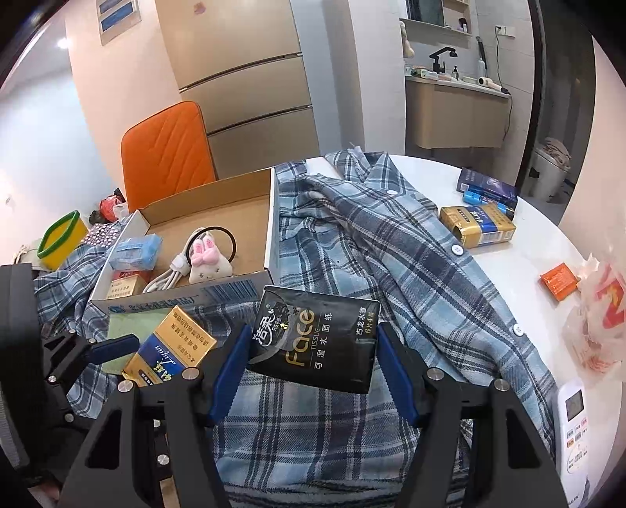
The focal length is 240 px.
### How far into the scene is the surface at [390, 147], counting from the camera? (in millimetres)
1112

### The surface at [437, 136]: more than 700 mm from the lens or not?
yes

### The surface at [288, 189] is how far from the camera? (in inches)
12.8

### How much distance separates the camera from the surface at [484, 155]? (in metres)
1.458

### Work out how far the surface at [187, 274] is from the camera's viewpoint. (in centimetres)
24.5

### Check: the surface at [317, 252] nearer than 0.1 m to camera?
no

